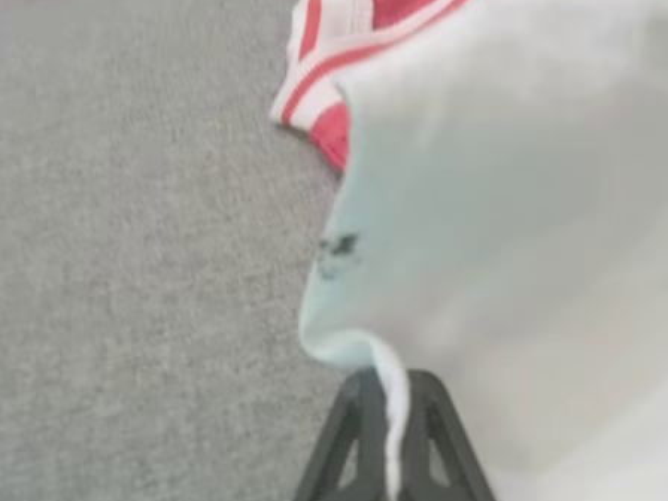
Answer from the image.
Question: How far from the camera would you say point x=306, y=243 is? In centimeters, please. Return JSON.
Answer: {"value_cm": 13.9}

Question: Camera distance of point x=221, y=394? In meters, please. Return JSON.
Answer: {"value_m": 0.118}

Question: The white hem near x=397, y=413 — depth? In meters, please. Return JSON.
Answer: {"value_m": 0.092}

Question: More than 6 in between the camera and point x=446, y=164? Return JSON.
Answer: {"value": false}

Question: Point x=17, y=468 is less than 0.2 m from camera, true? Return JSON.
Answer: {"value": true}

